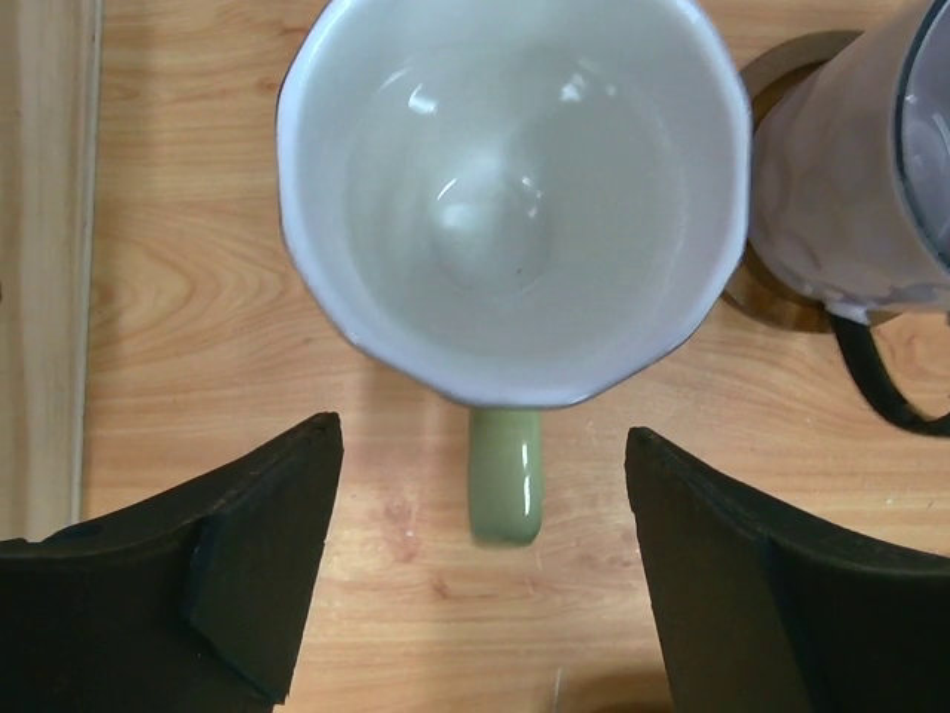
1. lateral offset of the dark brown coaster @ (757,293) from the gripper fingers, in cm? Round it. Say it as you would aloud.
Right ten centimetres
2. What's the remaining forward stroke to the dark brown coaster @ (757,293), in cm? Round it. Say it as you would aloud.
Eight centimetres
